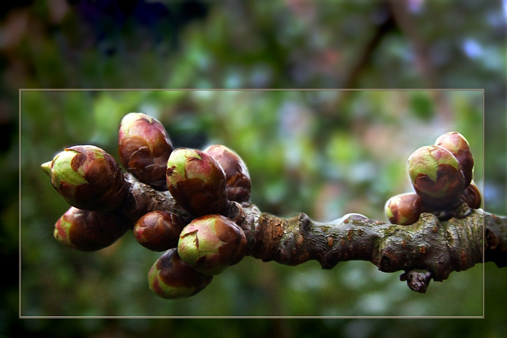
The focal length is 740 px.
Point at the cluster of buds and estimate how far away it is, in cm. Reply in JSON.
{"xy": [157, 228], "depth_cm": 7.7}
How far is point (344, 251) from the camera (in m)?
0.08
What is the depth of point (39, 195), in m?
0.10
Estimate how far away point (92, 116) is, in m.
0.10
